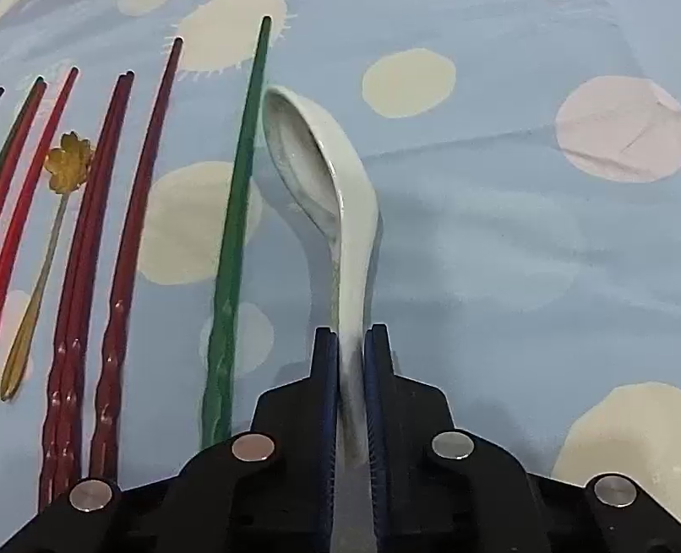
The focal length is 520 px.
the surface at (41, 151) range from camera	22.7cm.
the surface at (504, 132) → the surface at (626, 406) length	9.4cm.
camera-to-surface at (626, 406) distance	11.8cm.
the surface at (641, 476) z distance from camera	10.9cm.
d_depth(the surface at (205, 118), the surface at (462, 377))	6.9cm.
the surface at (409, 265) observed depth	15.1cm.
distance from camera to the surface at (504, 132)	16.1cm.
